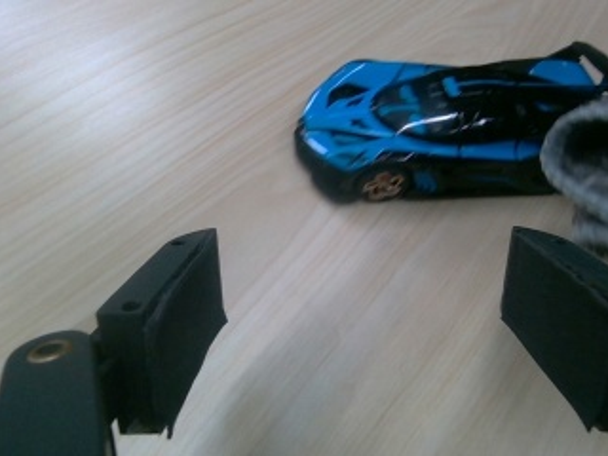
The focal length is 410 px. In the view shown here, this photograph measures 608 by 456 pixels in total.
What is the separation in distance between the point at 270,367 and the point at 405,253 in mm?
68

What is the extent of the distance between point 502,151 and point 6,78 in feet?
0.79

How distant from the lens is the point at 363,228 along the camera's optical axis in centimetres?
17.0

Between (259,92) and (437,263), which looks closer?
(437,263)

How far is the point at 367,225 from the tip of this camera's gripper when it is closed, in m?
0.06

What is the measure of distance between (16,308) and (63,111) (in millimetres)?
101

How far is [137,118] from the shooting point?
202 millimetres

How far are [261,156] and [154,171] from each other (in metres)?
0.05

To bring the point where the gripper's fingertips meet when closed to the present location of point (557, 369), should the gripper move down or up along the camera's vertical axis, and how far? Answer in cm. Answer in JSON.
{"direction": "down", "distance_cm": 1.9}

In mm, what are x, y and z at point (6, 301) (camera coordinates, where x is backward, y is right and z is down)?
(-149, -105, 26)

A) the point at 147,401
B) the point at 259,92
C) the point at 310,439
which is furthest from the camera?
the point at 259,92

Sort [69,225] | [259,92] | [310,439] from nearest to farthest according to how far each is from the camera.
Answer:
[310,439] → [69,225] → [259,92]

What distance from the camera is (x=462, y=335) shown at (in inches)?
5.75

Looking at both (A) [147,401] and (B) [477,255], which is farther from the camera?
(B) [477,255]

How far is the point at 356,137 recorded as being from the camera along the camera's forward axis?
0.17 m

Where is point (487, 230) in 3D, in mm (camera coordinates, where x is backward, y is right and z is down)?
(-172, 78, 1)

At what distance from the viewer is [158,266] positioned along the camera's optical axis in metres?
0.08

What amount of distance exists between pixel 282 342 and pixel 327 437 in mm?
33

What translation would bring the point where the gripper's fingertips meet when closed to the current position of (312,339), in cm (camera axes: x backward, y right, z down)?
(-3.1, -1.2, 3.1)

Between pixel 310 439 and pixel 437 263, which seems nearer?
pixel 310 439

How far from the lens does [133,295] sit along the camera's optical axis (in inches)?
2.78

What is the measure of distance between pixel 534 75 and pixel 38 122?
0.23 m

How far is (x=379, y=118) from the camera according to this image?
173 mm

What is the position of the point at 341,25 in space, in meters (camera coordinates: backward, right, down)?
(-0.253, 0.023, -0.125)

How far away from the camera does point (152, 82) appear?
0.711 ft

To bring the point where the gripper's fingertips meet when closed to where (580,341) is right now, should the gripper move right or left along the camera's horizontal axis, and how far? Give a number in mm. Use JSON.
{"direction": "right", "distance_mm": 32}

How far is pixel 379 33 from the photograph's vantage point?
250 mm
